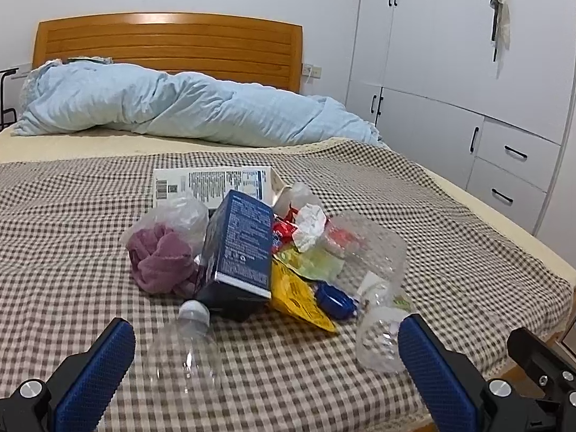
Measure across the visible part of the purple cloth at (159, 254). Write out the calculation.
True span ≈ 7.2 cm
Edges: (150, 228), (172, 292)
Apparent span = √((172 - 150)² + (292 - 228)²) = 68 px
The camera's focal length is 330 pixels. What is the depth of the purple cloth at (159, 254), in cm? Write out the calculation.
Distance from the camera = focal length · true span / apparent span = 330 · 7.2 / 68 = 34.9 cm
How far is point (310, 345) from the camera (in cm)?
30.9
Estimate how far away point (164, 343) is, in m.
0.285
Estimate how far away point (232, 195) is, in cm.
35.8
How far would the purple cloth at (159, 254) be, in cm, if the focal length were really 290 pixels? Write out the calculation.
Distance from the camera = focal length · true span / apparent span = 290 · 7.2 / 68 = 30.7 cm
